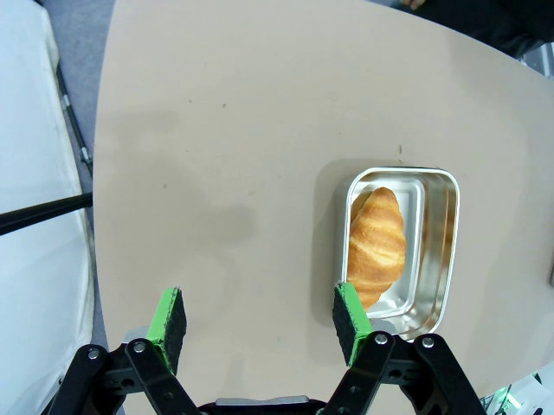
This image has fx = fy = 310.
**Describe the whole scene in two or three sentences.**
A pale beige table with a curved edge is seen from above, with a croissant lying in a shiny metal tray on the right side. Two black gripper fingers with bright green parts reach in from the bottom of the view. To the left of the table there is a white surface and a strip of grey floor.

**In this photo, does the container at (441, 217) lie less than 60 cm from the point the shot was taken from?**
Yes.

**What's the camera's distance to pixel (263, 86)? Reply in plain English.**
Seen from the camera, pixel (263, 86) lies at a depth of 28.6 cm.

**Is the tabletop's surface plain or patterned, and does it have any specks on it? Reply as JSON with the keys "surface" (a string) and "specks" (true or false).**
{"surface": "plain", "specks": true}

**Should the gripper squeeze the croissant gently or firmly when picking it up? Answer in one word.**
Gently

